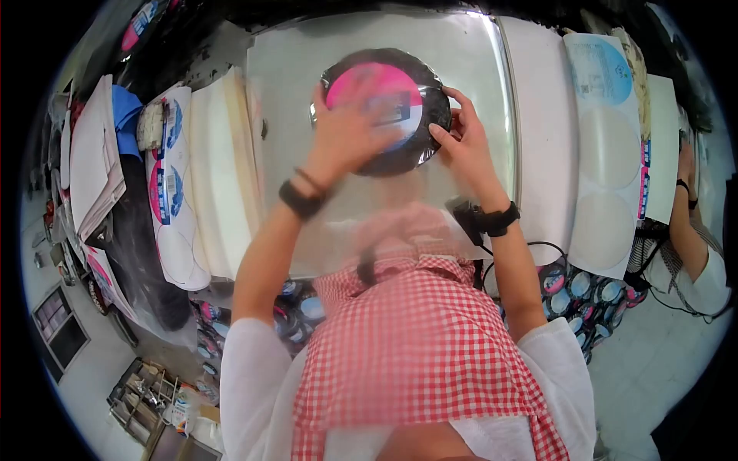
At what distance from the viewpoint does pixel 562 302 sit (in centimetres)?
104.4

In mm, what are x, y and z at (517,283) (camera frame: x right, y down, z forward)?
(194, 69, 288)

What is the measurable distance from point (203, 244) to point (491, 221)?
56.3cm

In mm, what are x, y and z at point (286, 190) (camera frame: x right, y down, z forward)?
(-124, -57, 292)

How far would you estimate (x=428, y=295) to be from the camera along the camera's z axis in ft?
0.777

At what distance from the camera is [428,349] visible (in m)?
0.183

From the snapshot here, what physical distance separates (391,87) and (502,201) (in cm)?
21.3

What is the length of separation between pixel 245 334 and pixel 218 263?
0.299m

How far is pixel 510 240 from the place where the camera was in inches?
11.48

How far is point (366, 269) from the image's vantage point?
0.380 m

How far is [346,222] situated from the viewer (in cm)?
54.6

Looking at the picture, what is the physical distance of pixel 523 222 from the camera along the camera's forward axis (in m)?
0.376

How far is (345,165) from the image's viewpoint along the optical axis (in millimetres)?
293

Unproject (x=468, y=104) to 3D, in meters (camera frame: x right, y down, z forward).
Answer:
(0.118, -0.175, 0.269)

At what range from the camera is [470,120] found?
27.0 cm

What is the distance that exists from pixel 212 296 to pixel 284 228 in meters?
0.583

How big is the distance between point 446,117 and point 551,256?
0.332 meters
